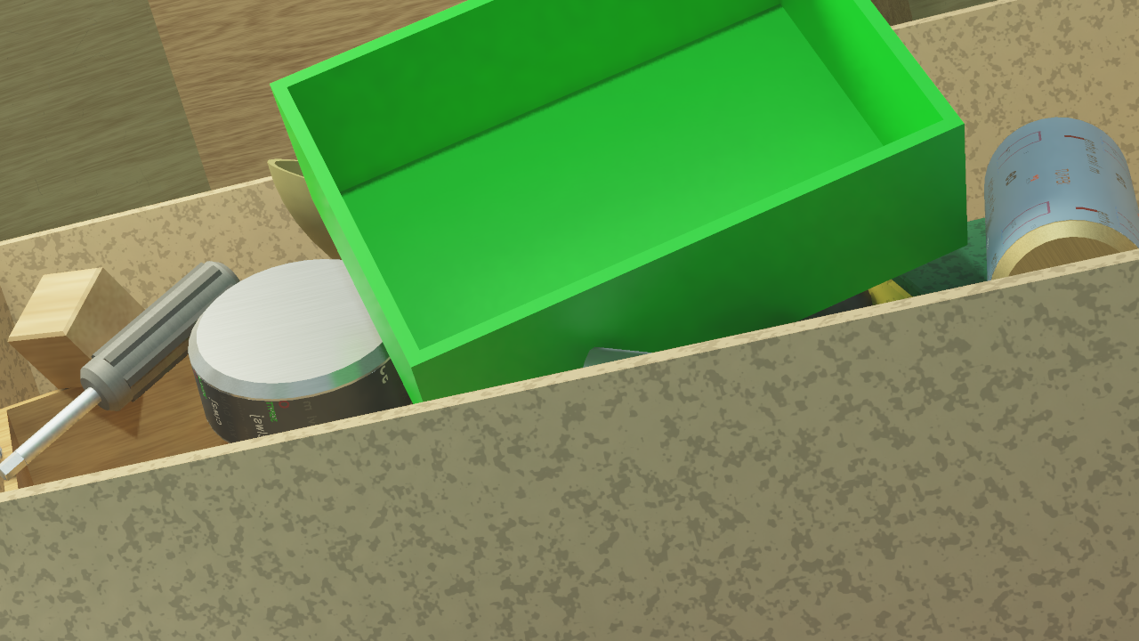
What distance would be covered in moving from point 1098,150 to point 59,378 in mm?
467

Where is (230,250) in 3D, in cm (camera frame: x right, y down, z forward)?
(-16.2, -3.3, 113.2)

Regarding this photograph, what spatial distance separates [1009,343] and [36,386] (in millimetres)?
628

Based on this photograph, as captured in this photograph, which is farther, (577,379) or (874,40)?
(874,40)

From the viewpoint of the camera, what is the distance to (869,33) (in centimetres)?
81.7

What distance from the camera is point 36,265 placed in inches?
45.30

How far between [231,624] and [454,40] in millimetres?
231

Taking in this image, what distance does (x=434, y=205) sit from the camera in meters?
0.87

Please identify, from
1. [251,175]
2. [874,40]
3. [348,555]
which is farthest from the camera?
[251,175]

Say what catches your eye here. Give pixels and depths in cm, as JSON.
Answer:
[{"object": "screwdriver", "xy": [133, 357], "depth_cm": 95.7}, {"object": "cube", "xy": [71, 322], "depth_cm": 101.0}]

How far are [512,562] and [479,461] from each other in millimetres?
34

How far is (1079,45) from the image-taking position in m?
1.04

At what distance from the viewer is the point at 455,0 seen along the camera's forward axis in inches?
80.04

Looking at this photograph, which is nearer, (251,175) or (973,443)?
(973,443)

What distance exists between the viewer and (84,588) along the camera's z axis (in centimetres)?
75.4

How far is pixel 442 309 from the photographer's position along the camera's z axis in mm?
843

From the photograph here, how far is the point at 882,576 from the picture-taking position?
2.328 feet

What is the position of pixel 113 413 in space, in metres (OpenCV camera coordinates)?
(-0.203, 0.041, 1.055)
